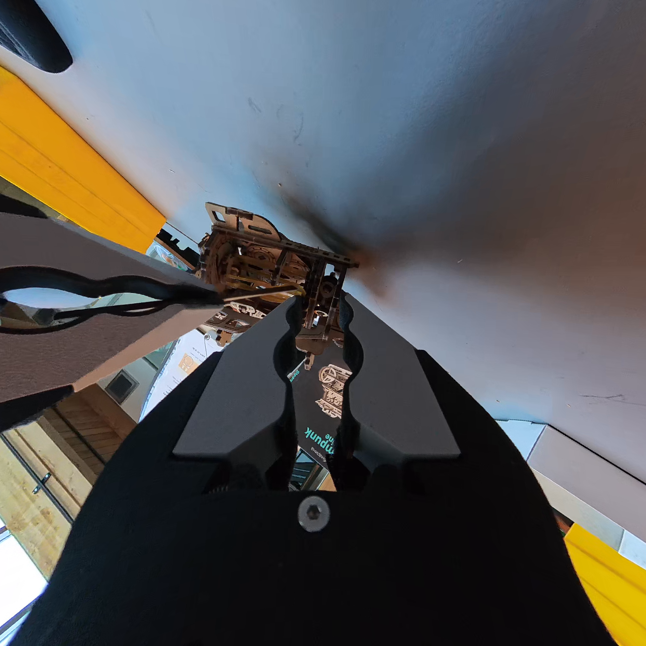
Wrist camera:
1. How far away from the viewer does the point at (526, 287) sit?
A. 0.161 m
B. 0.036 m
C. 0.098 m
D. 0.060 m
C. 0.098 m
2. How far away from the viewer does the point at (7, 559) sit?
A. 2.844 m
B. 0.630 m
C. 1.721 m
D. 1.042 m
A. 2.844 m
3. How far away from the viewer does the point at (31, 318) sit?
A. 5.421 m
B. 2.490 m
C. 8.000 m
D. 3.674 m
D. 3.674 m
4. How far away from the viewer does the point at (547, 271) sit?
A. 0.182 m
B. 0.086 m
B. 0.086 m
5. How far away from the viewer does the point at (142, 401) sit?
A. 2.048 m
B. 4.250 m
B. 4.250 m
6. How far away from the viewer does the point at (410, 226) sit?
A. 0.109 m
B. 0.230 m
A. 0.109 m
